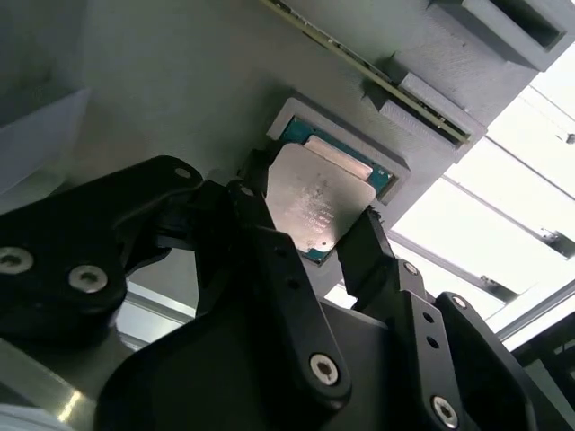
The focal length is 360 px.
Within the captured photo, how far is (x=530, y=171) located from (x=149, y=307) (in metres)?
0.216

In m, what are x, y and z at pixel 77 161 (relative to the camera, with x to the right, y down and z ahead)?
(-0.092, -0.023, 0.155)

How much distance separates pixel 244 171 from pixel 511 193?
0.416 ft

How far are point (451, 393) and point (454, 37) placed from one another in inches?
4.51

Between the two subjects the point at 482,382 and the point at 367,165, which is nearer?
the point at 482,382

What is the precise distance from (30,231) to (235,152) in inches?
3.72

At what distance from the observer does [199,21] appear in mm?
124

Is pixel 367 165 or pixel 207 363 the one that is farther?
pixel 367 165

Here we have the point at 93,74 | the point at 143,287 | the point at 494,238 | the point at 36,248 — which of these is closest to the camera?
the point at 36,248

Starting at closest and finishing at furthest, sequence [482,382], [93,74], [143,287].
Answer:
1. [482,382]
2. [93,74]
3. [143,287]

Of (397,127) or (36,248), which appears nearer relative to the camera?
(36,248)

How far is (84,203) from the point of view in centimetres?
7.7

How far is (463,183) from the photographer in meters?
0.163

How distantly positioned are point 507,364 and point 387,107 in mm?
81

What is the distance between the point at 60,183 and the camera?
0.161 metres

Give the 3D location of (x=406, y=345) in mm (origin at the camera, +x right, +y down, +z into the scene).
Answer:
(27, 30, 80)

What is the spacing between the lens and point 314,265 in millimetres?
162

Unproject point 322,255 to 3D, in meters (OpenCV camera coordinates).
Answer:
(0.016, 0.019, 0.158)

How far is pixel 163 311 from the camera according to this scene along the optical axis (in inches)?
8.59

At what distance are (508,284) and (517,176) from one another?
6.8 cm

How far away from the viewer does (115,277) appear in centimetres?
6.5

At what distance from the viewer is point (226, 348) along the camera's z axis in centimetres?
6.7

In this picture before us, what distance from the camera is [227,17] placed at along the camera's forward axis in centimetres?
12.3
